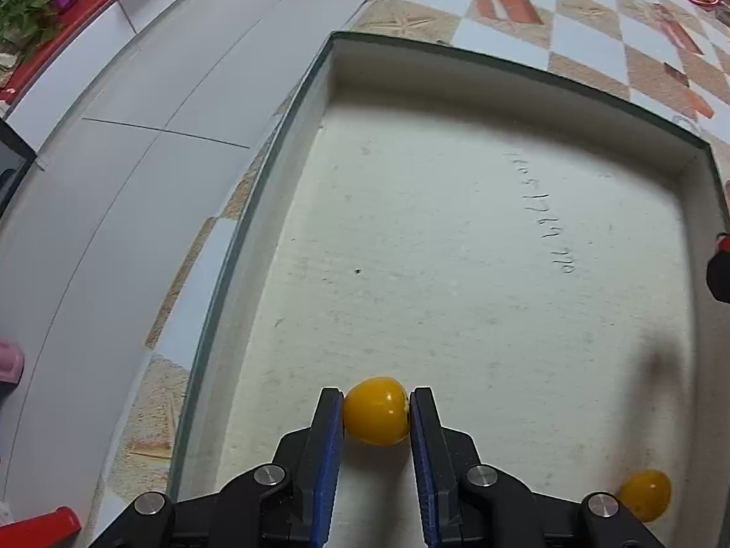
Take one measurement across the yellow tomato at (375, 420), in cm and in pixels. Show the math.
True size ≈ 2.2 cm
Opposite edges: (375, 376), (375, 446)
Apparent size = 446 - 376 = 70 px
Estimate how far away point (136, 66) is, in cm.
102.9
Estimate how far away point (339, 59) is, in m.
0.17
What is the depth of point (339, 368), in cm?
14.4
